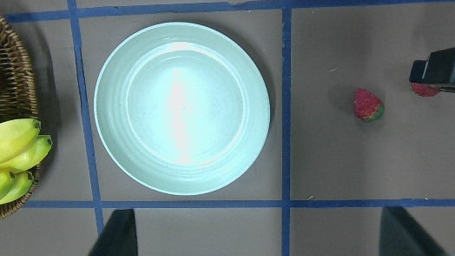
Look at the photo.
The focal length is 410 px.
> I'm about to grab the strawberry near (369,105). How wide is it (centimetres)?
approx. 3.2 centimetres
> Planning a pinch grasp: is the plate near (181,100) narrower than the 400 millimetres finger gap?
yes
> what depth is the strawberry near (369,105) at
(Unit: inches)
approx. 17.1 inches
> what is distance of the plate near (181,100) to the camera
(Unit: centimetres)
approx. 46.6 centimetres
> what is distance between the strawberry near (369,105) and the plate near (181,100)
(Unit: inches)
approx. 8.1 inches
